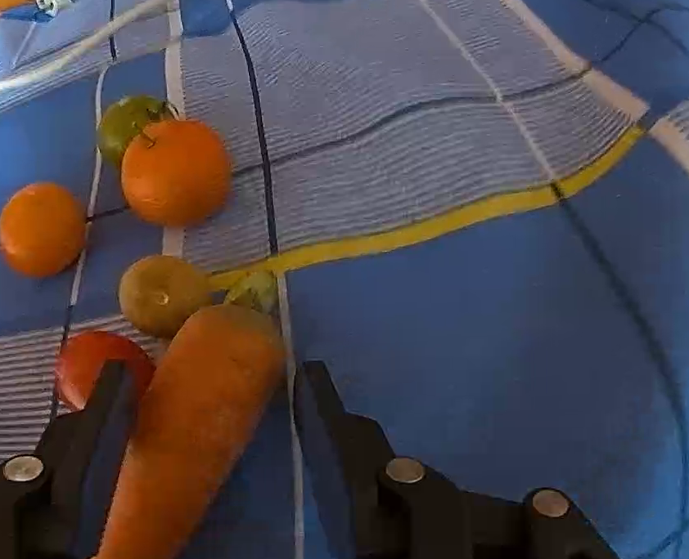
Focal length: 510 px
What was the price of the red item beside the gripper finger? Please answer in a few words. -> Cannot be determined from the photo.
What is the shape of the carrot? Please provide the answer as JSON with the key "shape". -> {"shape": "elongated and tapered"}
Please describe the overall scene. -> Several fruit- or vegetable-like items, including a large carrot and round orange, red, green and brownish items, lie on a blue patterned fabric with white, dark and yellow lines. Two black gripper fingers extend from the bottom of the view, on either side of the carrot.
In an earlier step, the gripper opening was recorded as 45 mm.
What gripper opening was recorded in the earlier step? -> The recorded gripper opening was 45 mm.
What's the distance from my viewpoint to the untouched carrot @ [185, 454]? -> Approximately 4.0 inches.
